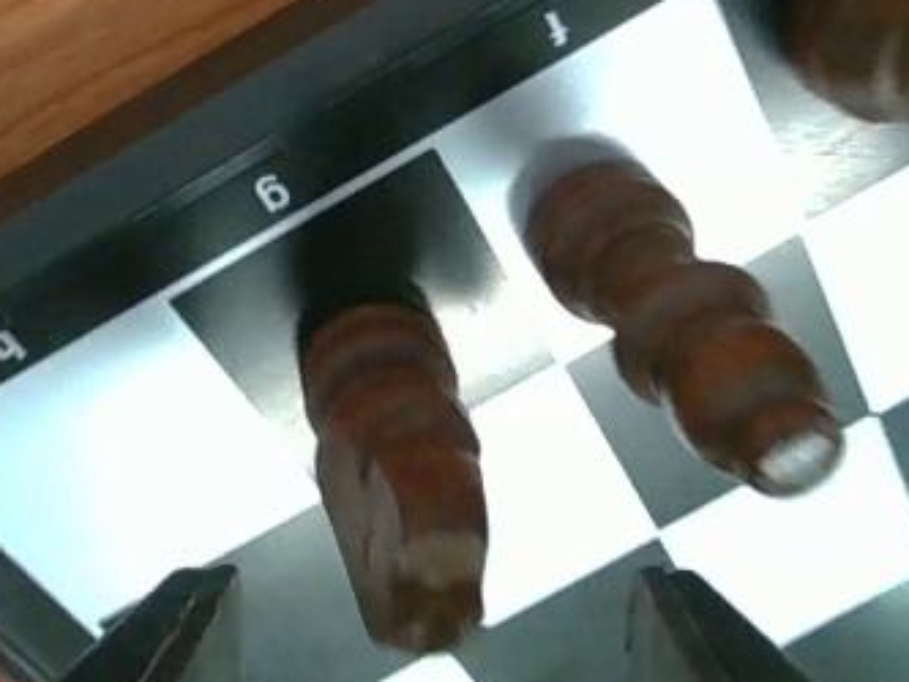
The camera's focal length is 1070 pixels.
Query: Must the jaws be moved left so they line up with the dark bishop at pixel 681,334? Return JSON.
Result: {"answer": false}
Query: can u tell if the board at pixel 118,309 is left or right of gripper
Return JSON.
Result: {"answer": "left"}
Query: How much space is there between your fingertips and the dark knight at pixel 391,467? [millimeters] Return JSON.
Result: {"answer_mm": 17}
